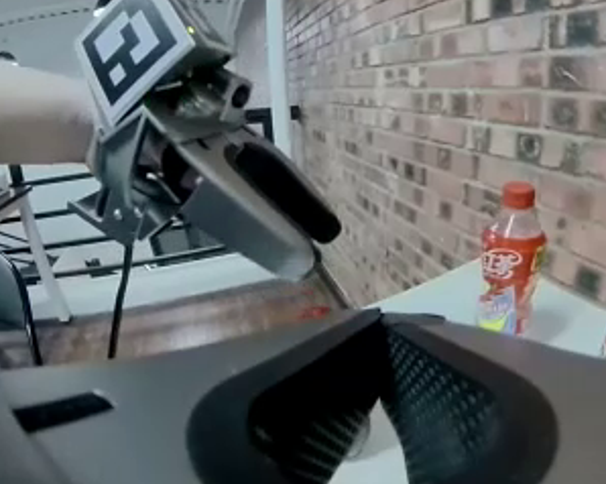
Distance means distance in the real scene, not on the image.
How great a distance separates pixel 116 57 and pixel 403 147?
0.719m

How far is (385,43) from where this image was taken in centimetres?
68.2

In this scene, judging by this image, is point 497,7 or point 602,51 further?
point 497,7

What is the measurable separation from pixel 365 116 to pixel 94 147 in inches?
34.43

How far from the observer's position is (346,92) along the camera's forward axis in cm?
99.6

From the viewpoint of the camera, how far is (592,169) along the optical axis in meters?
0.289

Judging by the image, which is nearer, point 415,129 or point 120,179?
point 120,179

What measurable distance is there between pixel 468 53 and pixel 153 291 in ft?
7.854

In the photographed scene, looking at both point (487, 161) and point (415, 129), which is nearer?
point (487, 161)

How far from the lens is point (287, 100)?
1.439 m

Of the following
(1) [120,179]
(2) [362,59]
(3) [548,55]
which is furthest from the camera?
(2) [362,59]

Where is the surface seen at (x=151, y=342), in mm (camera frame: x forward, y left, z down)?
(1882, 914, 627)

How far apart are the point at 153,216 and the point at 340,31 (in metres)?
1.054

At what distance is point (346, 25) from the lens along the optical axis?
0.867 meters

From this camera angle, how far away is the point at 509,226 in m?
0.242

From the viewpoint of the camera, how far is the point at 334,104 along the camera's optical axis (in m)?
1.134

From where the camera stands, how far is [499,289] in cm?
26.8

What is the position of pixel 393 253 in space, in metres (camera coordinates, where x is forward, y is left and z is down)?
(0.951, -0.280, 0.042)

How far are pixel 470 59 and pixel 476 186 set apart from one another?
0.247 meters

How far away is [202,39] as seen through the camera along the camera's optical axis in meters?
0.141

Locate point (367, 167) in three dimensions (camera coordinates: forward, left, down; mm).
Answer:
(986, -210, -244)

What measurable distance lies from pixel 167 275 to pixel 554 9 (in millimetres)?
2473

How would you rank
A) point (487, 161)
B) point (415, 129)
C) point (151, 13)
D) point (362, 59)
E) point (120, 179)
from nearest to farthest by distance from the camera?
point (151, 13) → point (120, 179) → point (487, 161) → point (415, 129) → point (362, 59)
